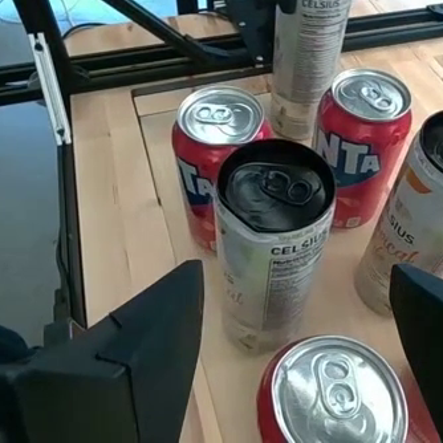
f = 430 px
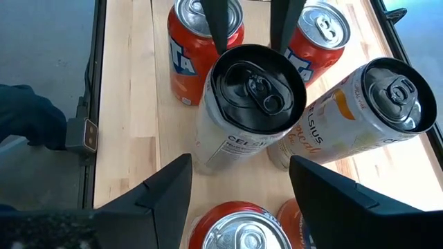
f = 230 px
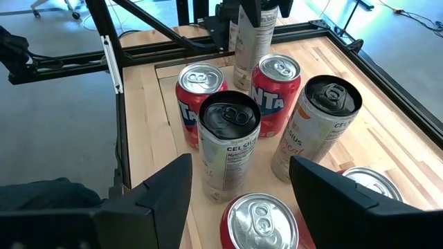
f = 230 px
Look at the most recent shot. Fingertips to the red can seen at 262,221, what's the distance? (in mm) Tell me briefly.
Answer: 87 millimeters away.
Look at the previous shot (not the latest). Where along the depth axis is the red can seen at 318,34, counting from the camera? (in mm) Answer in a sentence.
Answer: The camera is 195 millimeters from the red can seen at 318,34.
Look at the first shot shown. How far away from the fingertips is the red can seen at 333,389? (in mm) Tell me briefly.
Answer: My estimate: 86 millimeters.
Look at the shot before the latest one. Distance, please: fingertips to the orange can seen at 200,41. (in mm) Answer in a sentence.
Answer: That's about 106 millimeters.
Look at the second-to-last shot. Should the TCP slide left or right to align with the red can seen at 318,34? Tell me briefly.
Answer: Right, judging by the image.
